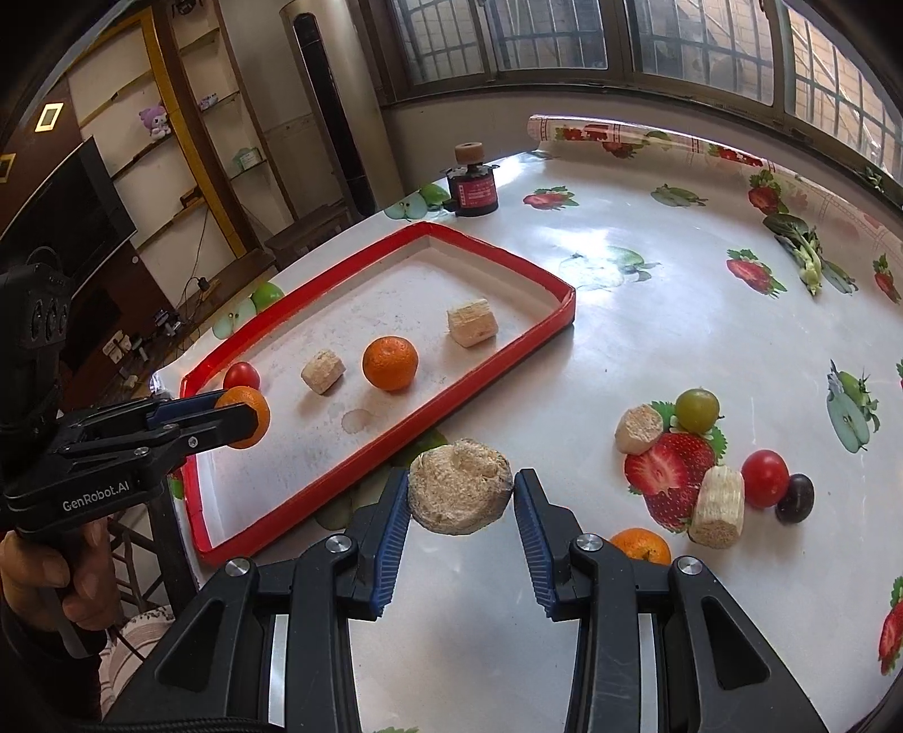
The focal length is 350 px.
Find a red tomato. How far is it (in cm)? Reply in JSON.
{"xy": [242, 375], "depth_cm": 23.9}
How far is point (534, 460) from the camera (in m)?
0.185
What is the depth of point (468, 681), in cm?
11.8
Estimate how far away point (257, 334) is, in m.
0.290
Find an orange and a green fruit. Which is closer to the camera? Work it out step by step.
Orange: at (390, 360), depth ≈ 21.1 cm
Green fruit: at (697, 408), depth ≈ 16.2 cm
Depths: 16.2 < 21.1
Closer to the camera: green fruit
